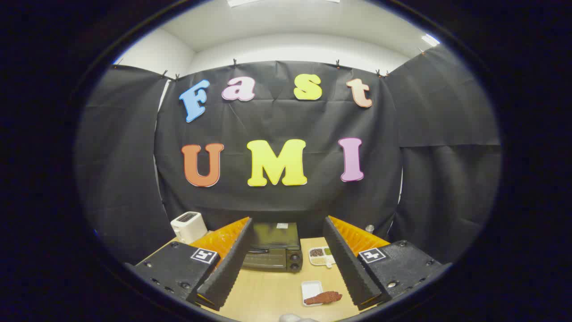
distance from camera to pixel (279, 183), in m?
0.806 m
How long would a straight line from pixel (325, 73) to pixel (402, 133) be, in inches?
29.2 in
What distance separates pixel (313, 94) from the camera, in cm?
81.6 cm
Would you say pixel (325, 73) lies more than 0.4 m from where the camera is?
yes
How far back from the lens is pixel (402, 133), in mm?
745 mm
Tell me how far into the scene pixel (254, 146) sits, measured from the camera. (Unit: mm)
807 mm
